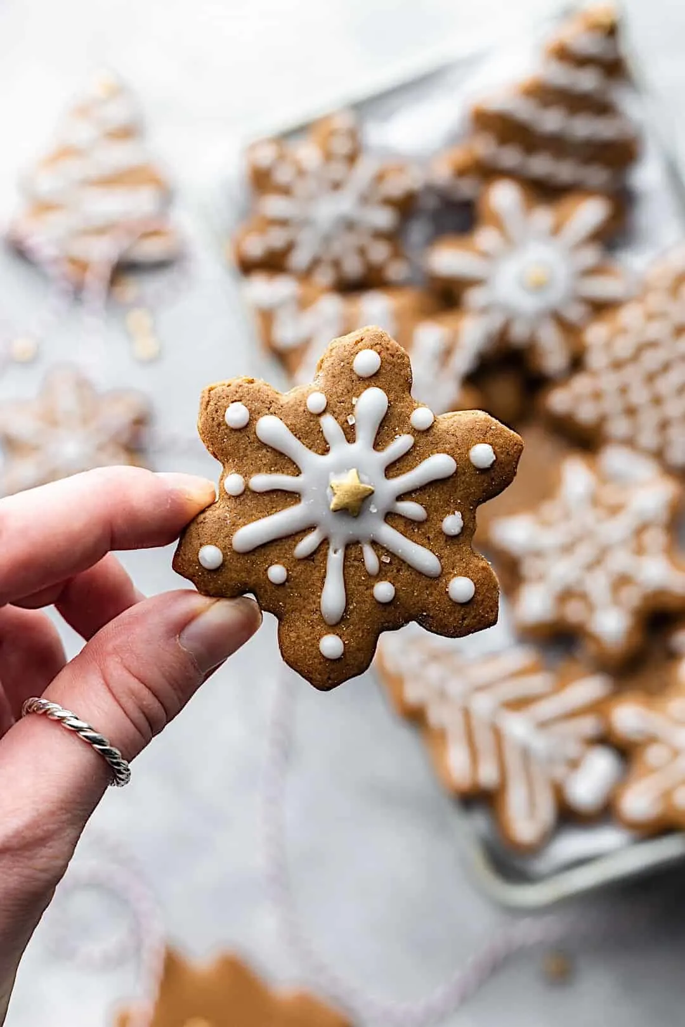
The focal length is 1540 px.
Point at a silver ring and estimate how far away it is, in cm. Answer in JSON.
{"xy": [84, 735], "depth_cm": 26.4}
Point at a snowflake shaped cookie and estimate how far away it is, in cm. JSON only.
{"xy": [347, 506], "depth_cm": 26.4}
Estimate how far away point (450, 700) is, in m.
0.396
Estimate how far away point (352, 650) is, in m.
0.273
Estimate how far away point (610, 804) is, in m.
0.395
